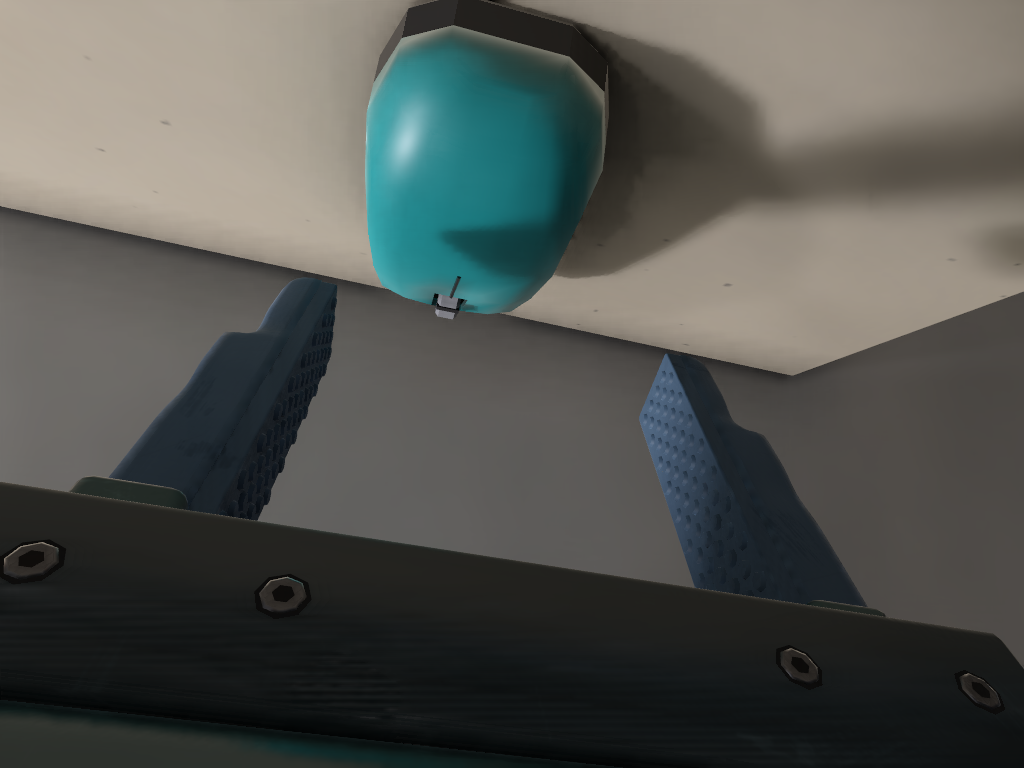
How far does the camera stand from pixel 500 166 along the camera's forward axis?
5.22 inches

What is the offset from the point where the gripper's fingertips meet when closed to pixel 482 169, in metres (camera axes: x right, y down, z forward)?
(-0.003, -0.038, -0.019)

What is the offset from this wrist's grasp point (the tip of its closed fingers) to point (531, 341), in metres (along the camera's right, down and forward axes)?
(0.013, -0.013, 0.153)

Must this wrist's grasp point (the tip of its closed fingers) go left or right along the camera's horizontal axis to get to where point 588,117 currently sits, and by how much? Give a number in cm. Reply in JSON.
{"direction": "right", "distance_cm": 1.9}

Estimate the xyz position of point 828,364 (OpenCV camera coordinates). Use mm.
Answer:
(168, -10, 340)

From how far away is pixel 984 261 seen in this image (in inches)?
7.87

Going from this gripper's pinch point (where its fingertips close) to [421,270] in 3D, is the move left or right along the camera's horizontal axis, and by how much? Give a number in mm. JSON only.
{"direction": "left", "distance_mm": 21}

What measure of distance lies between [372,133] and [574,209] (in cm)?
4.8

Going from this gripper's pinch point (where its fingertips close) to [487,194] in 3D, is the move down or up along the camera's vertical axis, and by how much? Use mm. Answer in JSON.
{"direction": "up", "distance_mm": 34}

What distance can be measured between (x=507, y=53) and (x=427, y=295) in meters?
0.09

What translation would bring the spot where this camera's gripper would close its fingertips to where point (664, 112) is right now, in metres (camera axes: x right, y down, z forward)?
(0.040, -0.059, 0.003)

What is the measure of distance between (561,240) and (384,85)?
0.05m

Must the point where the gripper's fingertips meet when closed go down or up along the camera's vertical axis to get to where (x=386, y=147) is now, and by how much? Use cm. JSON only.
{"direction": "up", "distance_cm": 4.3}

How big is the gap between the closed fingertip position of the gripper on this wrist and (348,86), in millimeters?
79

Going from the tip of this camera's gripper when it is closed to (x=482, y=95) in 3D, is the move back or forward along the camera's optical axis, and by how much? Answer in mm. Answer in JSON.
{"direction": "back", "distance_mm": 27}

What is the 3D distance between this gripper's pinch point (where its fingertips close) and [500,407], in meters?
0.14

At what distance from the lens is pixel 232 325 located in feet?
0.91

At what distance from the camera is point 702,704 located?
58 millimetres

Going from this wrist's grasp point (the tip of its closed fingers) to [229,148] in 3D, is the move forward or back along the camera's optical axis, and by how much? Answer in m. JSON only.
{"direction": "forward", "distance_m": 0.045}

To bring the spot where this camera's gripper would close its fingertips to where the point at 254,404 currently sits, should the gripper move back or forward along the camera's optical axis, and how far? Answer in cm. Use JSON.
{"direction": "back", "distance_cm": 5.3}
